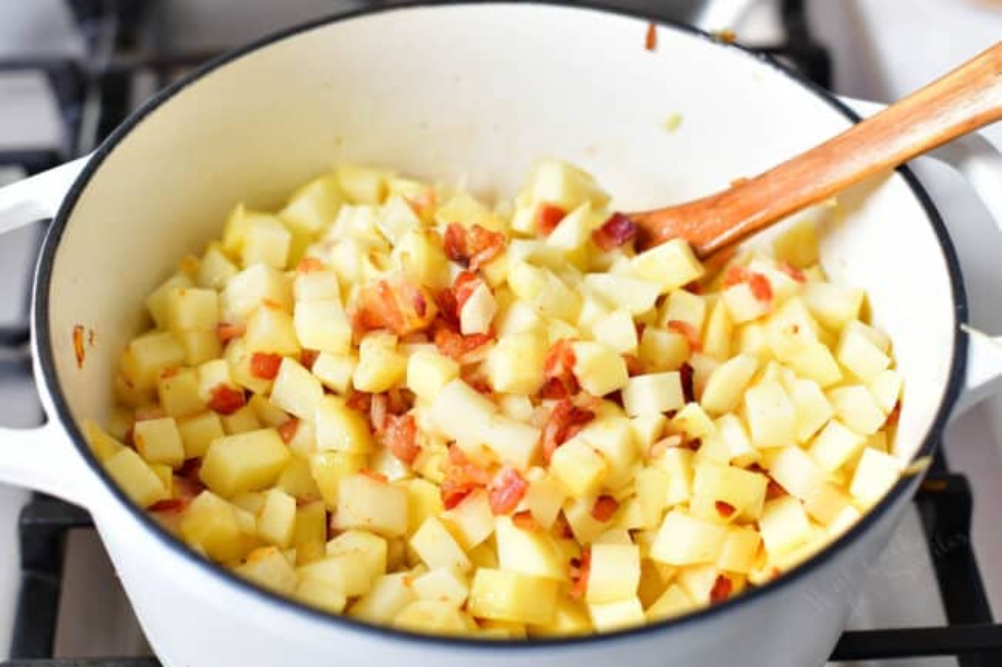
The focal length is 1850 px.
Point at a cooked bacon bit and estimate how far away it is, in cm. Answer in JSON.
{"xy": [393, 307], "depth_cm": 51.3}
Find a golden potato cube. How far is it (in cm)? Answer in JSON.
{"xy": [512, 596], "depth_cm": 46.1}
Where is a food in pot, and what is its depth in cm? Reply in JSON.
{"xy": [500, 408], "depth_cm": 50.2}
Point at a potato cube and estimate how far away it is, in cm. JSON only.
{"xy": [244, 462], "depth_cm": 49.6}
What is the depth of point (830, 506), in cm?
48.5
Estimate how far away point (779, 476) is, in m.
0.50
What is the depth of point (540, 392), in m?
0.50
